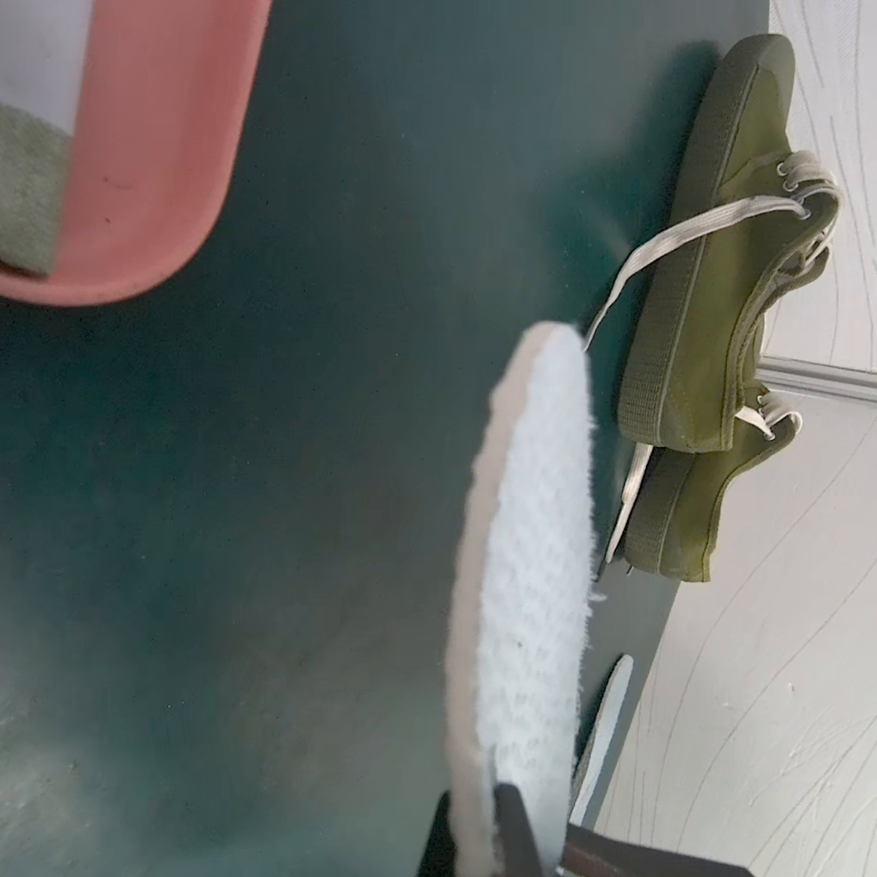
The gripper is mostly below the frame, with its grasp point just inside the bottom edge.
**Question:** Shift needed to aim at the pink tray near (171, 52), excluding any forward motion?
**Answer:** 59 millimetres to the left and 110 millimetres up in the gripper frame.

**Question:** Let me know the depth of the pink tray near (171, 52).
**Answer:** Depth: 113 millimetres.

